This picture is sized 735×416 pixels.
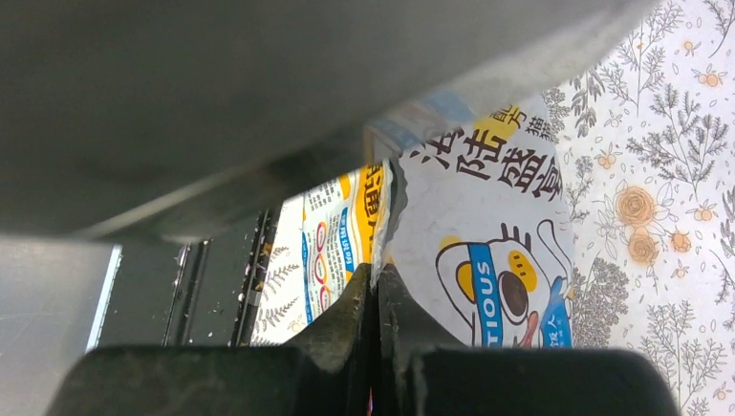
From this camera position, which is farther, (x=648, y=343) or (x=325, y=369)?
(x=648, y=343)

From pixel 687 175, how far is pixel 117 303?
1.839 feet

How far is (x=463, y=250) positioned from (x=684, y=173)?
0.339m

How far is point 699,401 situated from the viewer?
1.218 feet

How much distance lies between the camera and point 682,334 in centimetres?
37.9

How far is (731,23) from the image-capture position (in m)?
0.417

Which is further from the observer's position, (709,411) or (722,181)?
(722,181)

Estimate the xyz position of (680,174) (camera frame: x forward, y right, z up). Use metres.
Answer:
(0.398, 0.311, 0.033)

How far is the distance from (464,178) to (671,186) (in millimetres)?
312

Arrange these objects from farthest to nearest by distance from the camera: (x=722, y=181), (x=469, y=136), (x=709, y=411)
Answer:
(x=722, y=181)
(x=709, y=411)
(x=469, y=136)

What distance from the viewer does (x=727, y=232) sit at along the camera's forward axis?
39.1cm

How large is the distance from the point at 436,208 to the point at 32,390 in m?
0.410

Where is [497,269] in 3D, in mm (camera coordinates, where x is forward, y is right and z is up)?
(203, 65, -30)

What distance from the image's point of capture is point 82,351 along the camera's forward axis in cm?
37.8

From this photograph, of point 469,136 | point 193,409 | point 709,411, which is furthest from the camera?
point 709,411

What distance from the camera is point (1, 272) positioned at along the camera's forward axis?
38.5 cm

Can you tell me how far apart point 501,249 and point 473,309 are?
0.127 feet

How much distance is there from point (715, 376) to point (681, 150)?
0.716 ft

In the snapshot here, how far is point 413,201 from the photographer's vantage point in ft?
0.639

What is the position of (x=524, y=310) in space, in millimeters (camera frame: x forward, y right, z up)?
(209, 81, -53)

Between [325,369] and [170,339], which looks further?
[170,339]

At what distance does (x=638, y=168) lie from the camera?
399mm

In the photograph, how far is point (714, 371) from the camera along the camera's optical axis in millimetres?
375
